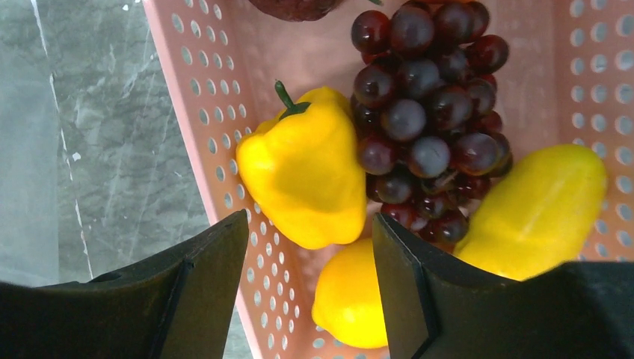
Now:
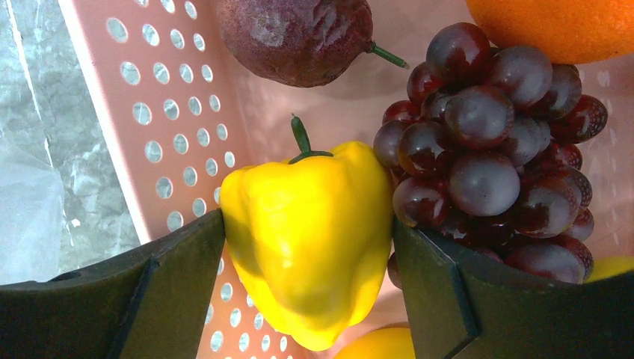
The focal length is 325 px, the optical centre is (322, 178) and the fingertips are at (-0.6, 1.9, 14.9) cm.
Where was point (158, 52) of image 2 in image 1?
out of view
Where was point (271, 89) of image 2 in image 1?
[269, 32]
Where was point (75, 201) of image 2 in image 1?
[77, 135]
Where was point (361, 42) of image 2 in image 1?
out of view
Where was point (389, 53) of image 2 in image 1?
out of view
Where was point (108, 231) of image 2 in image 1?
[109, 163]
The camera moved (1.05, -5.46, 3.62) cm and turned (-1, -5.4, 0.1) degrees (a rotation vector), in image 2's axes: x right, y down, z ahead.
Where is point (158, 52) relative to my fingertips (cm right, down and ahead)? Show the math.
Match in image 1: out of view, so can't triangulate
Depth by eye ≈ 13.0 cm
Right of the camera ≈ -6.7 cm
Down from the camera ≈ -5.1 cm
Offset = (right, down, depth) - fingertips = (-6.7, -5.1, 13.0) - (-0.6, 1.9, 14.9) = (-6.1, -7.0, -1.9) cm
Between the fingers? no
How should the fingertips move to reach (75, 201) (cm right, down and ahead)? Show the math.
Match in image 1: (77, 135)
Lens distortion: small
Corrected for the turn = (77, 135) rotated by (1, 5.4, -0.1) degrees = (121, 132)
Disparity in y = 132 - 201 = -69 px
Pixels from centre = 132 - 178 = -46 px
Depth = (focal length × move down - pixels from centre × move ahead) / disparity = (325 × (-5.46) - (-46) × 3.62) / (-69) = (-1774.5 - (-166.52)) / (-69) = -1607.98 / (-69) = 23.3 cm
Right of the camera ≈ -17.9 cm
Down from the camera ≈ 1.7 cm
Offset = (right, down, depth) - fingertips = (-17.9, 1.7, 23.3) - (-0.6, 1.9, 14.9) = (-17.3, -0.2, 8.4) cm
Between the fingers? no
